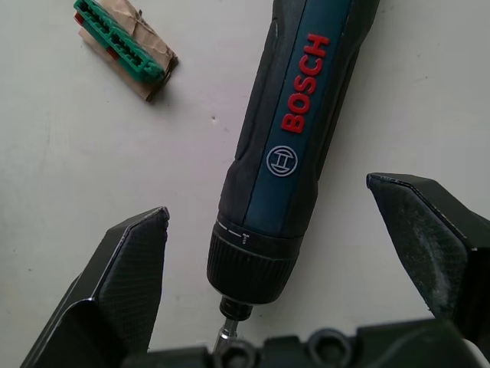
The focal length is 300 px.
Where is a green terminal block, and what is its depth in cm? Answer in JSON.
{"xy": [90, 15], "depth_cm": 13.3}
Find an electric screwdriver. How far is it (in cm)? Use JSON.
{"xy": [315, 37], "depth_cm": 10.6}
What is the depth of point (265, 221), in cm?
11.2
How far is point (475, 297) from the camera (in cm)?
6.0
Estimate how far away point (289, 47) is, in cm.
10.7
